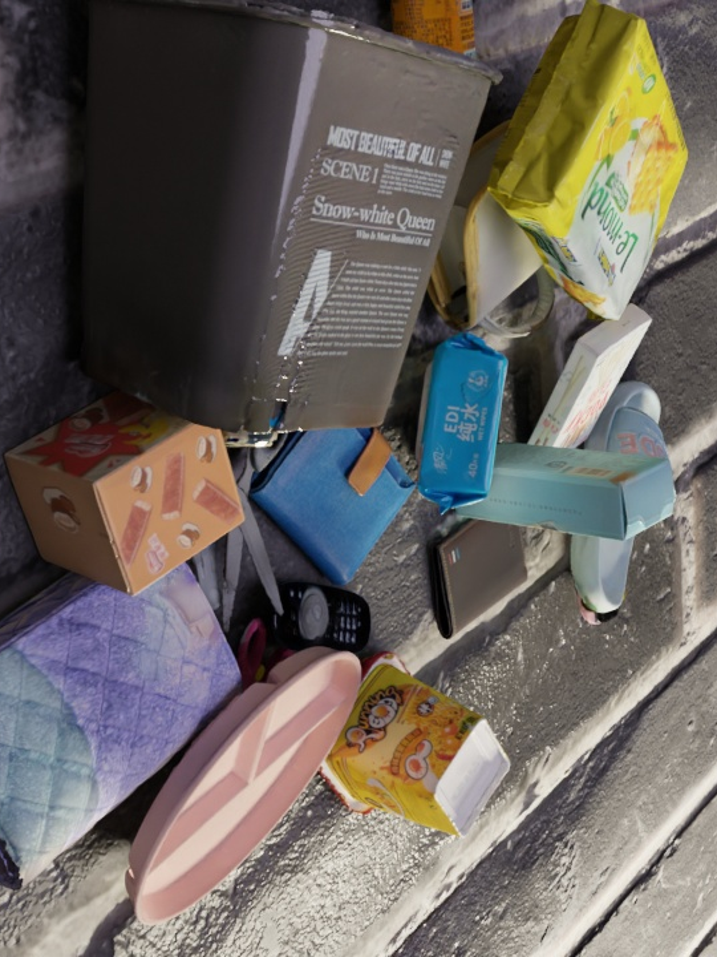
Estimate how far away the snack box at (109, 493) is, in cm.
73.0
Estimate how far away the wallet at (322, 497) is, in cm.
91.2
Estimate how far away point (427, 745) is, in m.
0.921
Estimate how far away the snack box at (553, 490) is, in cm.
101.2
